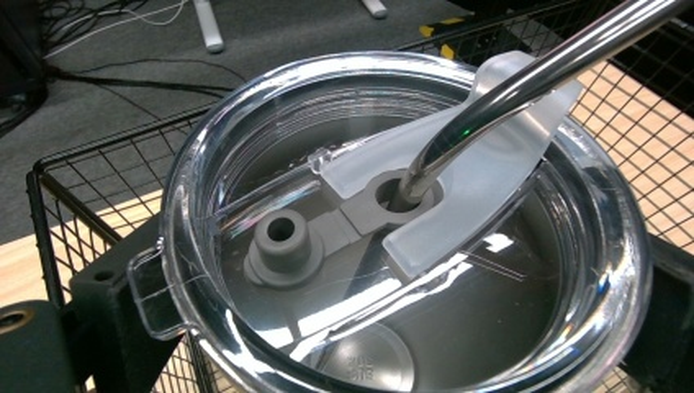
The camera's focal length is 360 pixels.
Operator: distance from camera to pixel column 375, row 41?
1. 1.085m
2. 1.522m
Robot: 2
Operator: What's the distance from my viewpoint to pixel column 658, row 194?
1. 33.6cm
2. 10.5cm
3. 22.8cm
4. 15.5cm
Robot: 1
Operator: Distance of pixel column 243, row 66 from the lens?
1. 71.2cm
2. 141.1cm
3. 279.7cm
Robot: 2
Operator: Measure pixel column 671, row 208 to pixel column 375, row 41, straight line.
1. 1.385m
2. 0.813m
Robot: 1
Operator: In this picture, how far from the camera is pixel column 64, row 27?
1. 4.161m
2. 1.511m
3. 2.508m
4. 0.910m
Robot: 2
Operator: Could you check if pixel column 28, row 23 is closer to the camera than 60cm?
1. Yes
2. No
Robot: 2
